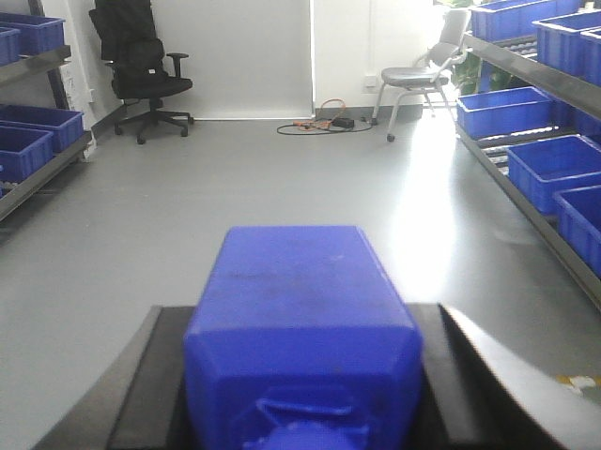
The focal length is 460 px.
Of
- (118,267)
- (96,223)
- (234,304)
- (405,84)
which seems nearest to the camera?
(234,304)

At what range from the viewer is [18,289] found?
1932 millimetres

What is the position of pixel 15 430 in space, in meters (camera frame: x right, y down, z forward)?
(-0.776, 0.615, 1.301)

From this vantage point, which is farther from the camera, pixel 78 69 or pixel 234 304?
pixel 78 69

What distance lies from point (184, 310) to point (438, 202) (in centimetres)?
242.9

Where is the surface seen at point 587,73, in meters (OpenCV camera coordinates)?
(0.975, -0.457, 1.563)

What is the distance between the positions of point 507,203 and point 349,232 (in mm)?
2460

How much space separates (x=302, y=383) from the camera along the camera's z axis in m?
0.086

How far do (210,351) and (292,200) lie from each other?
246.8cm

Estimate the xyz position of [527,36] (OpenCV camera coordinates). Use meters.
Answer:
(1.158, -0.872, 2.342)

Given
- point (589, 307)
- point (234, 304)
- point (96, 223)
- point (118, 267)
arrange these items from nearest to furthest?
1. point (234, 304)
2. point (589, 307)
3. point (118, 267)
4. point (96, 223)

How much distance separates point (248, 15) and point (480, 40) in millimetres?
1969

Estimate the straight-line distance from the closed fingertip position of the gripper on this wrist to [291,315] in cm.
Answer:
2.8

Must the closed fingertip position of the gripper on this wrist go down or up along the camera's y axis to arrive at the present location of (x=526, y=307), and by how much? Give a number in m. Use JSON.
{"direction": "down", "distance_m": 0.319}

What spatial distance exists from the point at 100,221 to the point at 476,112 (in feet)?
7.031

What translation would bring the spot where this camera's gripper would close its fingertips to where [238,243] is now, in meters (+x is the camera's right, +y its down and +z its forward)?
(-0.017, -0.020, 0.014)

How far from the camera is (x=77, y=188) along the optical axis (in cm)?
285.2

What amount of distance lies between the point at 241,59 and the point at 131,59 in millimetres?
877

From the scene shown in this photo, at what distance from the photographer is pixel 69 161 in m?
2.929

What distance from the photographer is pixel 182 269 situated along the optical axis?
1983 mm

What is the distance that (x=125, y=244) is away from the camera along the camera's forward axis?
86.97 inches

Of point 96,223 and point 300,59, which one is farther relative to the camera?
point 300,59

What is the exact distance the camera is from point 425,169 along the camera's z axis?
2.831 m

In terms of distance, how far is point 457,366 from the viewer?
0.104m

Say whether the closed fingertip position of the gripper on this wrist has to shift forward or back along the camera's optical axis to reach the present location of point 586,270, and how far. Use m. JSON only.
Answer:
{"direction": "forward", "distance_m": 1.384}

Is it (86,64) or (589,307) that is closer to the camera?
(589,307)

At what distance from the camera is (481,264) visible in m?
1.906
